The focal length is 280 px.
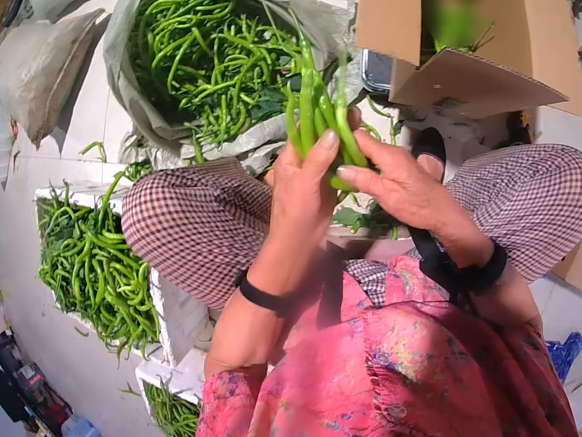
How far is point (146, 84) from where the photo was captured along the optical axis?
0.574m

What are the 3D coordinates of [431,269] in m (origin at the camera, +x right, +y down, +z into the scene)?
(0.171, 0.064, 0.303)

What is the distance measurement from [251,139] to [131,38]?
426 millimetres

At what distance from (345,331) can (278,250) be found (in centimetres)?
11.5

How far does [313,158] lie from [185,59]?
0.532 metres

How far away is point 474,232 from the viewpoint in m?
0.230

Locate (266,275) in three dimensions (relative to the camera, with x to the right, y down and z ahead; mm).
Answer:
(-26, 60, 290)

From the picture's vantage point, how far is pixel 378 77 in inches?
19.82

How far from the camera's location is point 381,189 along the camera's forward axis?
24.2 cm

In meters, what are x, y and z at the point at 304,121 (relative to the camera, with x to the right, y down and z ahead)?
(0.012, -0.090, 0.246)

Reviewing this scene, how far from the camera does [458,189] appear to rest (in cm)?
42.2

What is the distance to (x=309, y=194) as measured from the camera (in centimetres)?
25.4

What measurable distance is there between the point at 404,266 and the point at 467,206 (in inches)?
5.95

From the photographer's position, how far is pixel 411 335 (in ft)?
0.804

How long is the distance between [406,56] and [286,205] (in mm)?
235

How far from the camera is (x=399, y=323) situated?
261 millimetres

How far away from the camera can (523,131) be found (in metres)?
0.493
